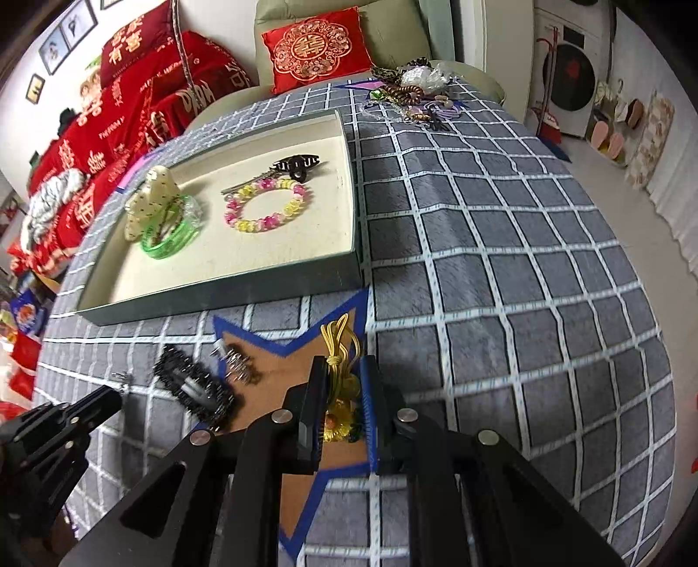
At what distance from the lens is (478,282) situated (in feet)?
0.49

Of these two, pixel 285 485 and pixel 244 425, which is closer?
pixel 285 485

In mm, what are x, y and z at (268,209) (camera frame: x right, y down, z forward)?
(-63, -76, 215)

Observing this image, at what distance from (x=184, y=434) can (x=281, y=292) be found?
114 mm

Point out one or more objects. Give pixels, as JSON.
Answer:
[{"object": "yellow cord ornament", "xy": [338, 349]}]

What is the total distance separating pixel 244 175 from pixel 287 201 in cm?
8.8

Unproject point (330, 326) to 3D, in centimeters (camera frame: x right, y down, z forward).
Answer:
(-0.5, 1.4, 13.4)

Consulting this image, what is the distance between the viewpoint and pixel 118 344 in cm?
18.2

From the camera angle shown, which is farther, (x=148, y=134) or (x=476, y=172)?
(x=148, y=134)

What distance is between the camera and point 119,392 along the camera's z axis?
157 millimetres

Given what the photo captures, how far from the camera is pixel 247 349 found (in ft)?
0.52

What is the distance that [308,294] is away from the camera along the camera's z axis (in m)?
0.17

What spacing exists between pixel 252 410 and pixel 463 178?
23.6 centimetres

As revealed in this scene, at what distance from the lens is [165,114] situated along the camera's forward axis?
2.140ft

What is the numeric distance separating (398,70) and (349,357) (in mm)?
426

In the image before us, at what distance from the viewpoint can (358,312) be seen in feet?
0.51

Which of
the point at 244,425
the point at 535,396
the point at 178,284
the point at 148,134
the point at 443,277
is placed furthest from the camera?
the point at 148,134

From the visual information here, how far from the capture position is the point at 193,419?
139mm
